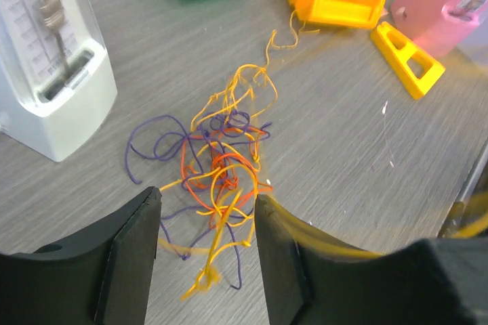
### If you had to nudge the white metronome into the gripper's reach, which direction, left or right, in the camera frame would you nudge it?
right

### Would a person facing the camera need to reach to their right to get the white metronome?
yes

